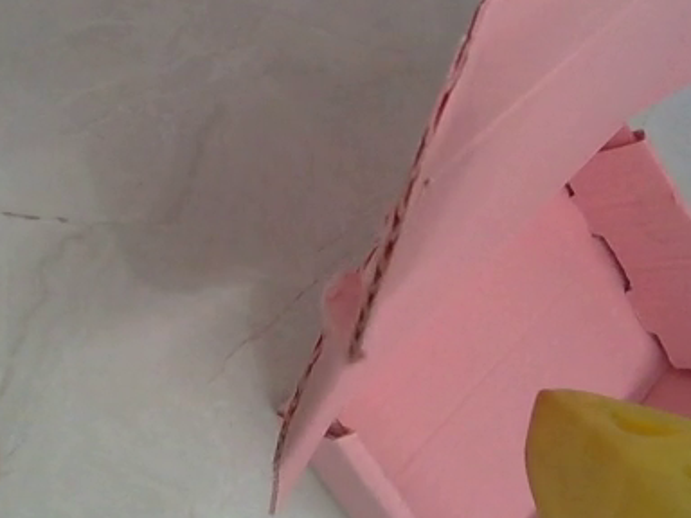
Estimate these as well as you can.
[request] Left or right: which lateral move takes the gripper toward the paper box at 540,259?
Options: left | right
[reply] right
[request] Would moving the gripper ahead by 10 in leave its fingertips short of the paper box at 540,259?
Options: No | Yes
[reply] No
